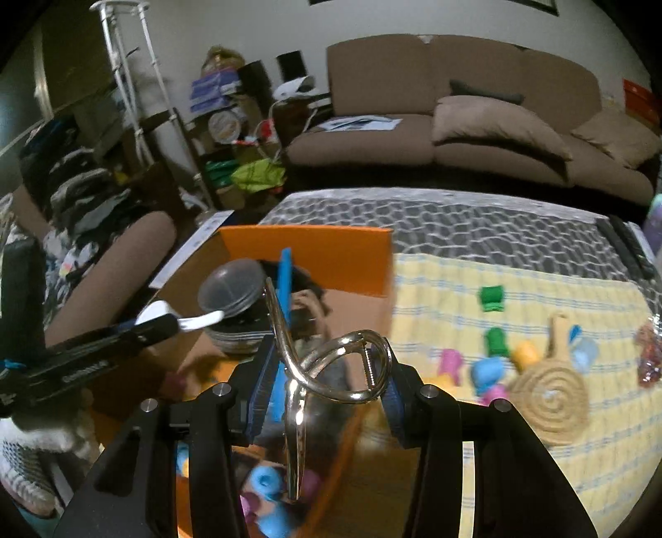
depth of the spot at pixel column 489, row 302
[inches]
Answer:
Its depth is about 9.7 inches.
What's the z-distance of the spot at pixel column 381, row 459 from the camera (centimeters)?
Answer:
About 16.8 centimeters.
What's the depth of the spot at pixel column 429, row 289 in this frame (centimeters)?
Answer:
Around 28.8 centimeters.
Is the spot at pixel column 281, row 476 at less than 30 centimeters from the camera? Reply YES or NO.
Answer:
YES
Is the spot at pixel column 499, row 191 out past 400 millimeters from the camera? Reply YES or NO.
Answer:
YES
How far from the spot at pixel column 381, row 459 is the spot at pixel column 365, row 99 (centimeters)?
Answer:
They're about 154.5 centimeters apart.
